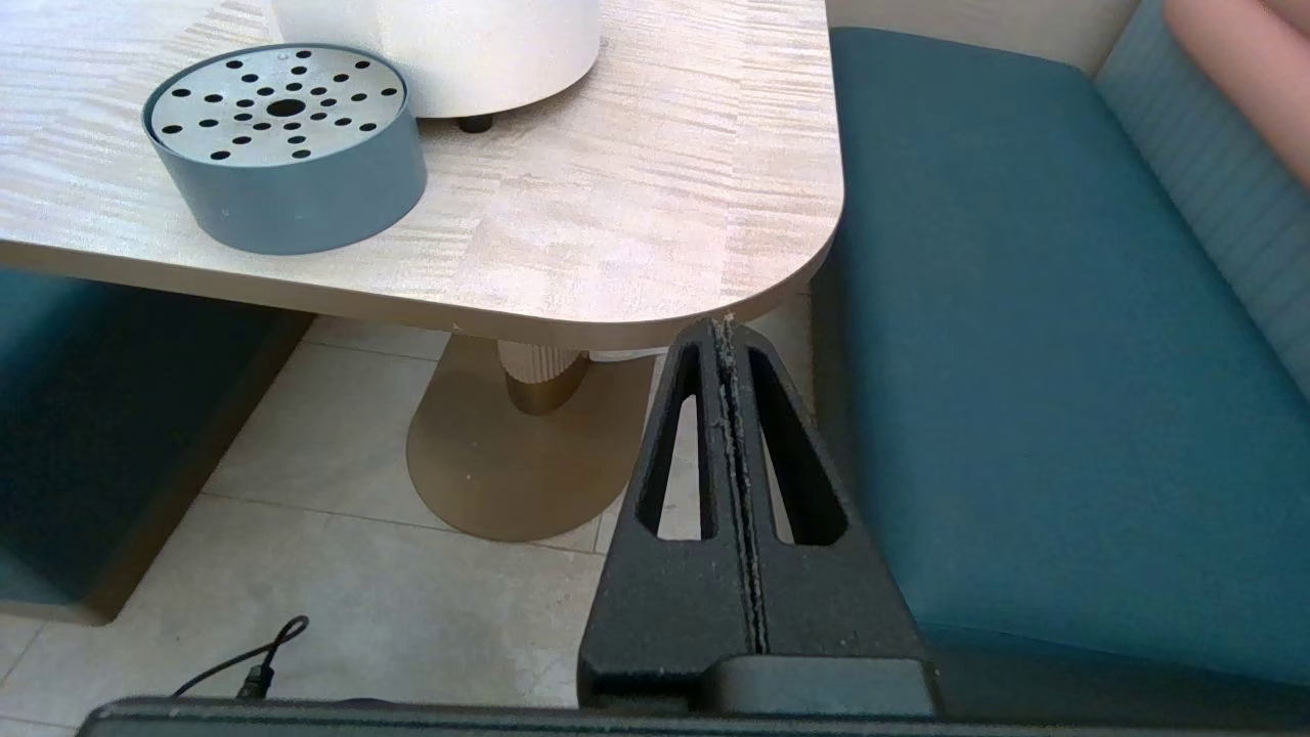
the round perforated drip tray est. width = 4.4 inches.
